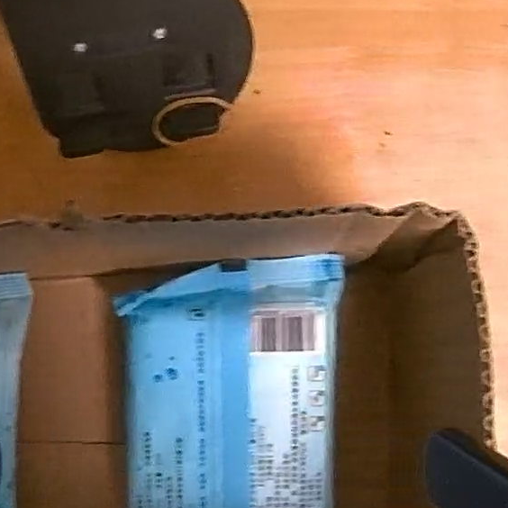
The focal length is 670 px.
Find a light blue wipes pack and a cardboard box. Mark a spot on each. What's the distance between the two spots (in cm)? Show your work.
Light blue wipes pack: pixel (231, 348), depth ≈ 22.2 cm
Cardboard box: pixel (411, 311), depth ≈ 22.0 cm
Gap in the image plane ≈ 6.2 cm
Depth gap = 22.2 − 22.0 = 0.2 cm
Distance = √(gap in the image plane² + depth gap²) = √(6.2² + 0.2²) = 6.2 cm
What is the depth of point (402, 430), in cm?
23.0
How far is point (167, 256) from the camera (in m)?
0.222
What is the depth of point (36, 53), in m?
0.197
